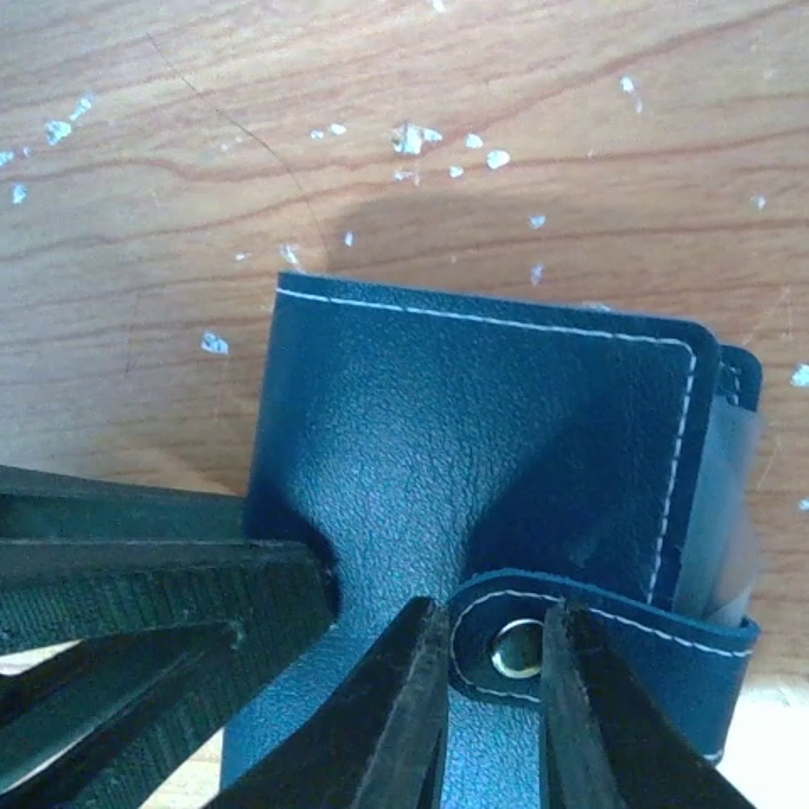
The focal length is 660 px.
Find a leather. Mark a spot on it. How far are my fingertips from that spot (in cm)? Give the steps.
Where the fingertips would meet: at (501, 626), depth ≈ 9.6 cm
Leather: at (489, 455), depth ≈ 9.8 cm
Forward = object depth - fingertip depth = 9.8 - 9.6 = 0.2 cm
Right of the fingertips ≈ -0.2 cm
Down from the fingertips ≈ -2.5 cm
Total distance = sqrt(forward^2 + right^2 + down^2) = sqrt(0.2^2 + (-0.2)^2 + (-2.5)^2) = 2.5 cm
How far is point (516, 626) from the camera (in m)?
0.09
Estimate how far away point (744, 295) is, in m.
0.10
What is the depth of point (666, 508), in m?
0.09
